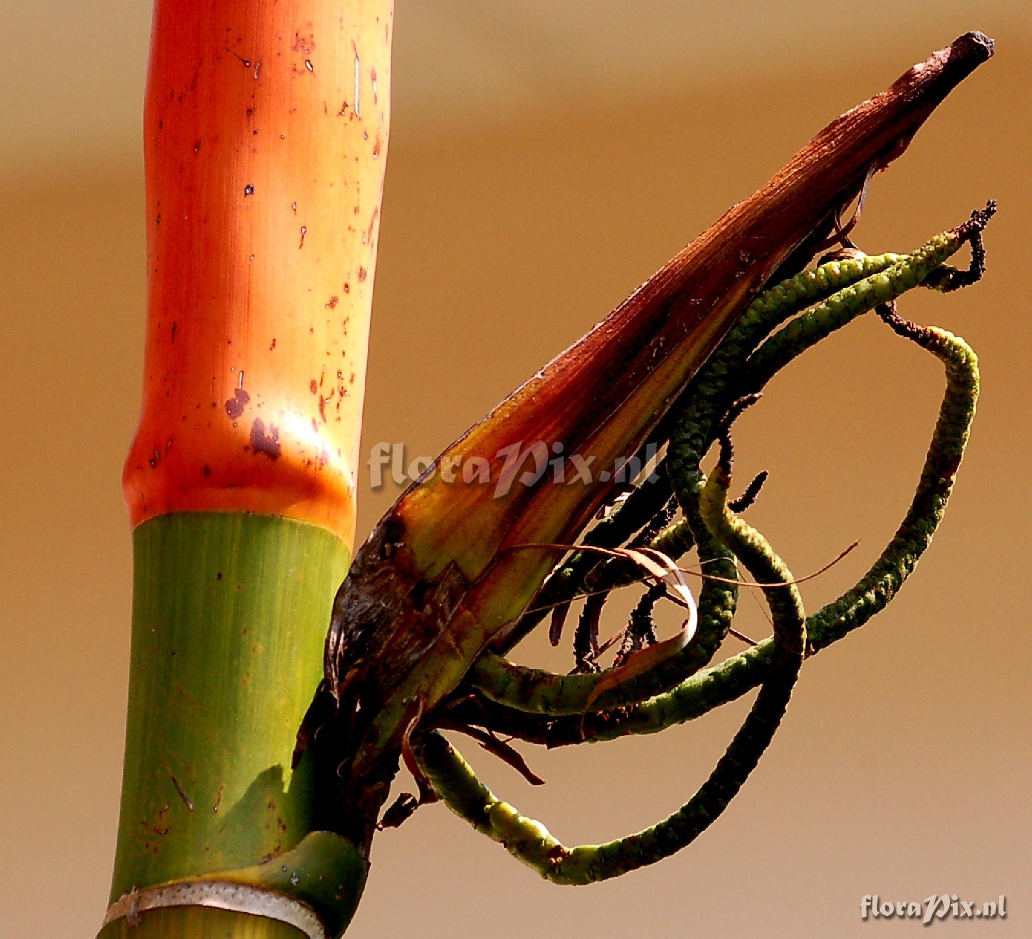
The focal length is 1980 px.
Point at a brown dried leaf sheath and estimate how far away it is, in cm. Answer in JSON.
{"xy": [594, 415], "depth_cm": 45.1}
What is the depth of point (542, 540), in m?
0.453
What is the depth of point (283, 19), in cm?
48.7
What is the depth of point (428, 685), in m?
0.455
